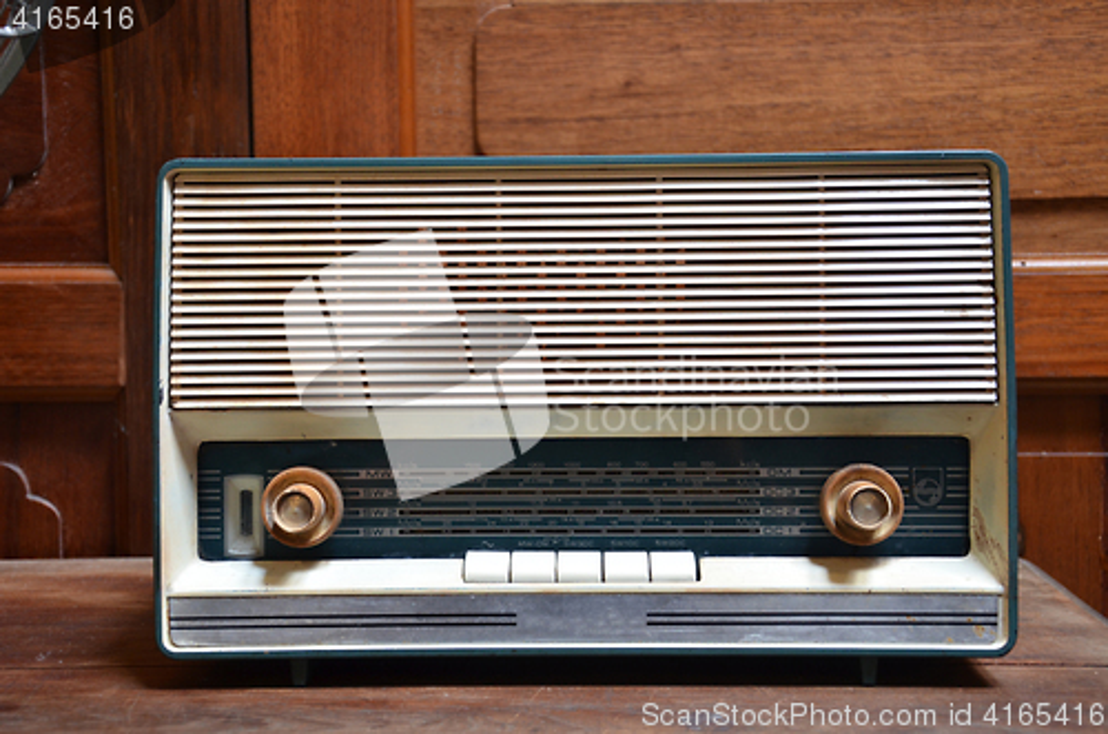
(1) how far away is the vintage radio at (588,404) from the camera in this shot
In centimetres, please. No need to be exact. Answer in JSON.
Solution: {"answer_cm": 47}
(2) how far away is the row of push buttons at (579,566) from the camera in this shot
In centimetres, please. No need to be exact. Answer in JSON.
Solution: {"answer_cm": 47}
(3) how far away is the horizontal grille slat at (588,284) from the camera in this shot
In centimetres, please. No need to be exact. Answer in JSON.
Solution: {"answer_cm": 47}
